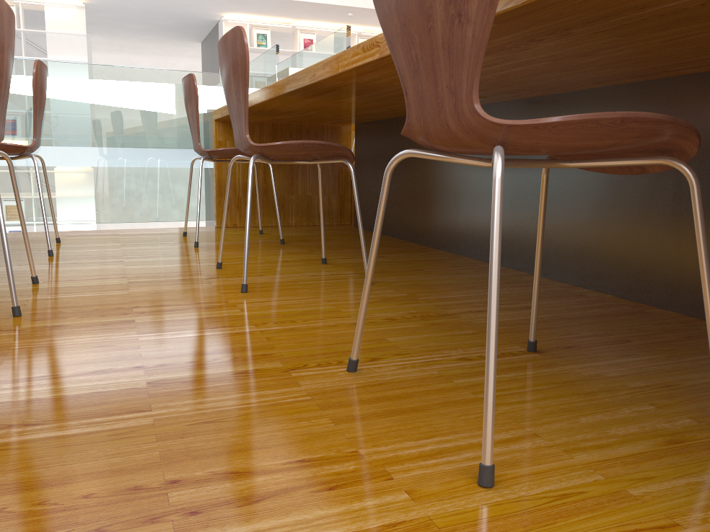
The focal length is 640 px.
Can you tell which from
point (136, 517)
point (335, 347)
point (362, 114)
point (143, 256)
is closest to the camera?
point (136, 517)

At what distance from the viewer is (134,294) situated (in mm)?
1668

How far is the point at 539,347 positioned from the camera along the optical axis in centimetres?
122

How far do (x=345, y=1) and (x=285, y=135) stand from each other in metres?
5.41

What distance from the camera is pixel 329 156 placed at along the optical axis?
6.14ft

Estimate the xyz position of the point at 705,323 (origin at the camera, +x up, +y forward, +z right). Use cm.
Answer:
(-13, 143, 79)

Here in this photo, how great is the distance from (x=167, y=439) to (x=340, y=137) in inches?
115

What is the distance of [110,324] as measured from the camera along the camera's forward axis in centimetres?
136

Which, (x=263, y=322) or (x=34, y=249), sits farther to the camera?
(x=34, y=249)

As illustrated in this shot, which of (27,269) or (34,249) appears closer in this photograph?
(27,269)

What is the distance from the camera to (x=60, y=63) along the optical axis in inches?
118

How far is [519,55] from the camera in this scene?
4.09 feet

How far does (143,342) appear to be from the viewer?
4.02 feet

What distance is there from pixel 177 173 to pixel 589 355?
2611 millimetres

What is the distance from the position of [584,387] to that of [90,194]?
2.77 metres

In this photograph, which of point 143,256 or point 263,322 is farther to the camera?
point 143,256

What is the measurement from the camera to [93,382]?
3.29ft

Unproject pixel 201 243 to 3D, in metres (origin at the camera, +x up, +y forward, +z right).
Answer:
(0.10, 2.73, -0.65)

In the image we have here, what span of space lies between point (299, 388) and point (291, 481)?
11.4 inches

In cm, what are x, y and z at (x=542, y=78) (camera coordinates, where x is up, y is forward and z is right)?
(46, 157, 46)

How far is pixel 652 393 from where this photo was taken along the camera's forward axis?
0.98 metres

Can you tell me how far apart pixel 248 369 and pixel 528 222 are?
1.26 m

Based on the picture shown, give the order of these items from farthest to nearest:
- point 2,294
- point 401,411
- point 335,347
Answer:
point 2,294 → point 335,347 → point 401,411
